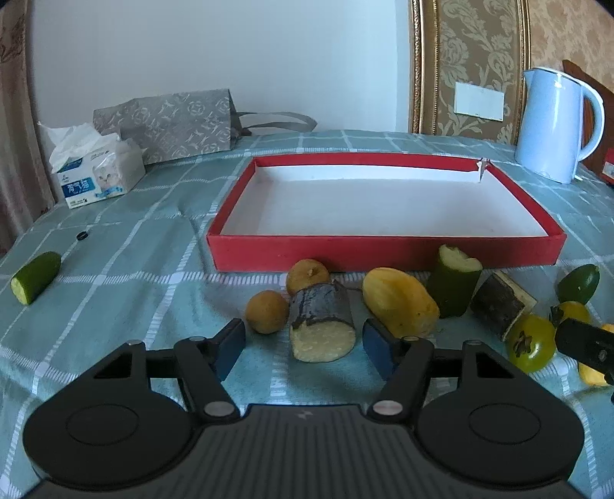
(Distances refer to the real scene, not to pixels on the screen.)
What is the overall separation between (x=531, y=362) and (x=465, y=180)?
0.293 m

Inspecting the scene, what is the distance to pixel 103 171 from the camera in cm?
34.4

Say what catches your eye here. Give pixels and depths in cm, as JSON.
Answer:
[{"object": "empty red tray", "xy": [384, 253], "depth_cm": 19.9}, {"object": "upright cucumber stub", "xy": [455, 286], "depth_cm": 16.3}, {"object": "tissue pack", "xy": [96, 173], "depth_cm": 34.2}]

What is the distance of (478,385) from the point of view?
0.063 m

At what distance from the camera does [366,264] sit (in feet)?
0.678

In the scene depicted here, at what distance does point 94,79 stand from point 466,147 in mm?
1074

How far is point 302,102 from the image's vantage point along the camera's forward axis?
0.707 meters

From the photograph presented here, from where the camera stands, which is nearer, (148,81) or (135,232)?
(135,232)

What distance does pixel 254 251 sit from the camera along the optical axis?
0.682ft

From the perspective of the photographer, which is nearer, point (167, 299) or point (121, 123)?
point (167, 299)

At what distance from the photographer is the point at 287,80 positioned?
669 mm

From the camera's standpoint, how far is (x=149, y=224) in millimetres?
290

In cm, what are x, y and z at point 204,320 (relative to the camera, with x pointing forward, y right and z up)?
(17.8, -6.6, -4.3)

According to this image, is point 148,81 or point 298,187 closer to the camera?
point 298,187

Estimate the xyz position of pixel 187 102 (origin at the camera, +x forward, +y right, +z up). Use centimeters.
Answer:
(42.9, -20.8, 27.3)

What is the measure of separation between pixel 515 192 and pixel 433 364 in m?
0.293

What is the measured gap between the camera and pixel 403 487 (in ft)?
0.118

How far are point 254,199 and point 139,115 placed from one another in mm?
336
